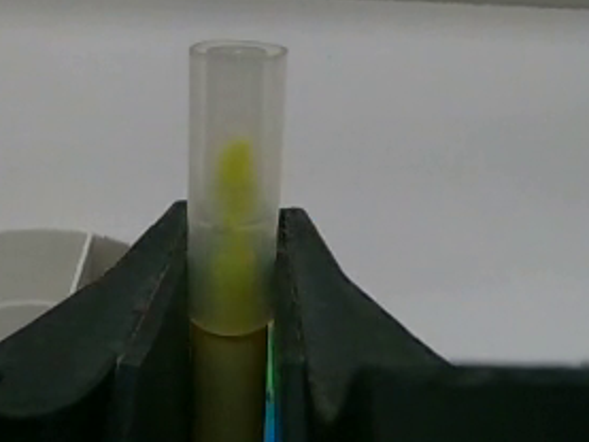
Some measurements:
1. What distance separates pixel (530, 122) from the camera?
Depth: 19.5 inches.
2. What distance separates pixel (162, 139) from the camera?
Depth: 17.2 inches.
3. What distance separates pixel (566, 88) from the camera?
Depth: 20.5 inches.
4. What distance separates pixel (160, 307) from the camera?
Depth: 3.9 inches.
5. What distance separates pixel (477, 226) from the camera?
Depth: 17.3 inches.
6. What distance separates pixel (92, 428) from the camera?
Depth: 2.6 inches.
